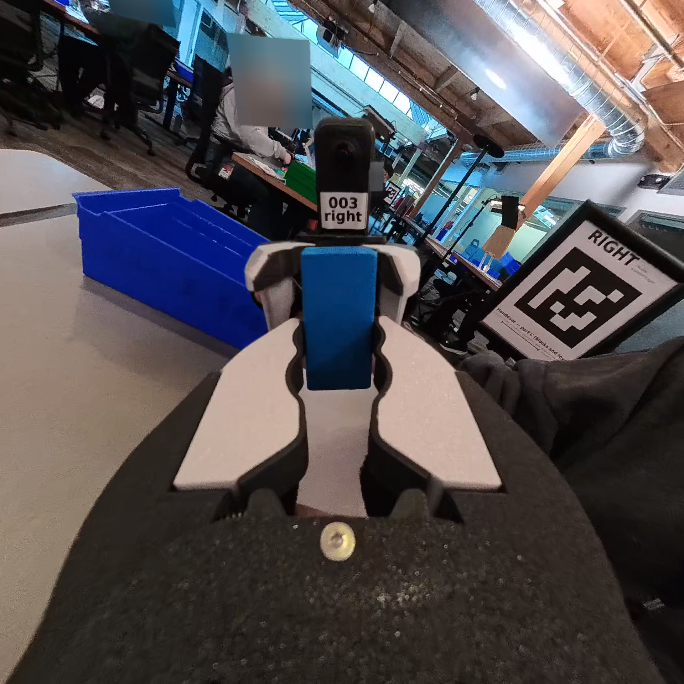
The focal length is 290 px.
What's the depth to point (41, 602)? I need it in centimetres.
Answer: 16.6 centimetres, roughly.
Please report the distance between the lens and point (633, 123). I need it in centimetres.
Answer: That's 288.6 centimetres.
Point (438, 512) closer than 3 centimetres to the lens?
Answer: no
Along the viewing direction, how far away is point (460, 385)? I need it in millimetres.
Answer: Its depth is about 88 millimetres.
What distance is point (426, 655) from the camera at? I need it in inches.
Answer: About 1.5 inches.
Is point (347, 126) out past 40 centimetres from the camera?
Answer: no
